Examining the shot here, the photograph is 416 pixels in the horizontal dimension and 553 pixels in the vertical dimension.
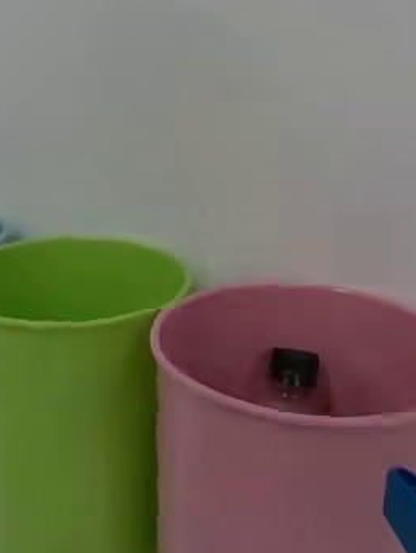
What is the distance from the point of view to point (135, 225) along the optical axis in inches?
18.99

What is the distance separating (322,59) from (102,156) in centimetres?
17.7

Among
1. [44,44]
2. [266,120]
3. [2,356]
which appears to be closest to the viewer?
[2,356]

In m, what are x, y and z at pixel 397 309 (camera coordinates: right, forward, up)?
(0.111, 0.387, -0.020)

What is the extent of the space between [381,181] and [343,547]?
0.205 meters

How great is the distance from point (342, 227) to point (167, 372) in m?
0.158

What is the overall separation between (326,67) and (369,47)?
0.026m

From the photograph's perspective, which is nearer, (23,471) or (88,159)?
(23,471)

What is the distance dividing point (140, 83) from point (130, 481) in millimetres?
271

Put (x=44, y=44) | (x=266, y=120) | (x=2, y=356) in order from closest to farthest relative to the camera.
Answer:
(x=2, y=356)
(x=266, y=120)
(x=44, y=44)

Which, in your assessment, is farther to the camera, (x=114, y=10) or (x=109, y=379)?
(x=114, y=10)

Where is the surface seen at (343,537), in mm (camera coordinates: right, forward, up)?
(64, 302, -124)

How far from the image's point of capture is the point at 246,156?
16.64 inches

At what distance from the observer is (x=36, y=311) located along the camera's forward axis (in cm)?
48.9

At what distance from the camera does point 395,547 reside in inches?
12.42

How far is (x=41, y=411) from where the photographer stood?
373 mm

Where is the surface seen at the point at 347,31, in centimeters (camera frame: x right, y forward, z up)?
(7.7, 37.3, 13.7)

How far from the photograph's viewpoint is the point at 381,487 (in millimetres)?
292

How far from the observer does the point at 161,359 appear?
320mm

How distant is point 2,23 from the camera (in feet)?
1.605

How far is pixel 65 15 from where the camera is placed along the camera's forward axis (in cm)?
45.9

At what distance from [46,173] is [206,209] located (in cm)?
14.8

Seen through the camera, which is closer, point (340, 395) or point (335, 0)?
point (335, 0)
